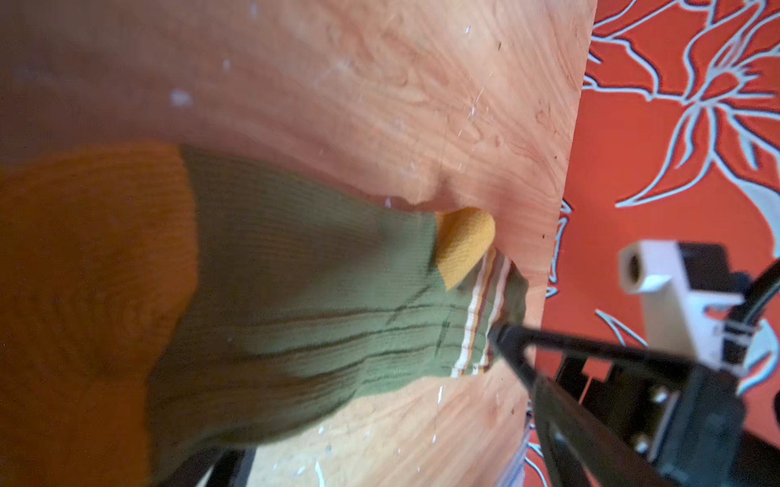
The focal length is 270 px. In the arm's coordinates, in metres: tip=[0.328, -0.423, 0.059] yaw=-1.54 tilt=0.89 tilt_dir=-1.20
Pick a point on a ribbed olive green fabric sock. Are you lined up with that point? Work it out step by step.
Ribbed olive green fabric sock: pixel (323, 317)
Where the gripper would land if it went straight down: (340, 357)
Offset right in the picture ≈ -0.005 m
Offset up in the picture ≈ 0.018 m
Picture right, in the arm's axes = (cos(yaw), sin(yaw)) = (cos(-1.54), sin(-1.54)) = (0.031, -1.000)
Picture up, in the arm's axes = (-sin(yaw), cos(yaw)) = (1.000, 0.031)
Move = offset right × picture right + offset up × picture up = -0.005 × (0.031, -1.000) + 0.018 × (1.000, 0.031) = (0.018, 0.006) m
New position = tip + move = (0.328, -0.423) + (0.018, 0.006) = (0.346, -0.417) m
Distance to move = √(0.018² + 0.006²) = 0.019 m
Lined up (within 0.02 m)? 0.019 < 0.02, so yes
